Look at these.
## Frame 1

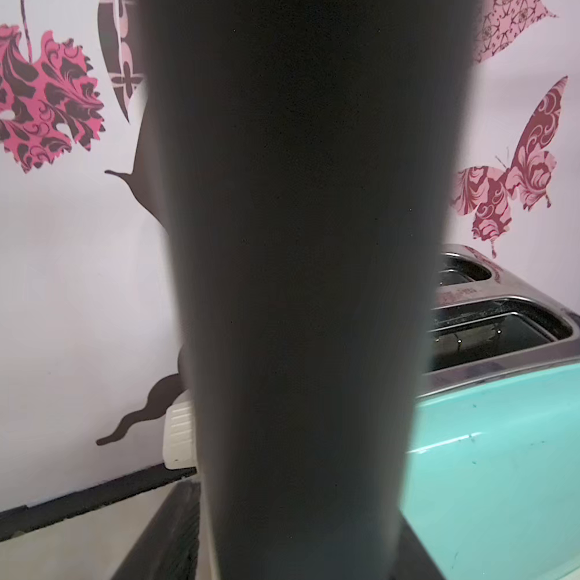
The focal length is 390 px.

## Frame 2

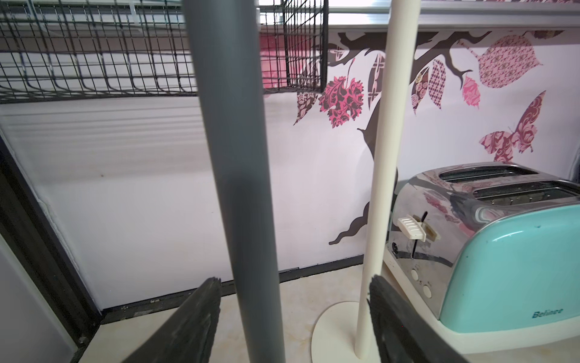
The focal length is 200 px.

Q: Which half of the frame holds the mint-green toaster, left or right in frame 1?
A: Right.
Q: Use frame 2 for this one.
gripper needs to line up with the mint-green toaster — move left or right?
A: Right.
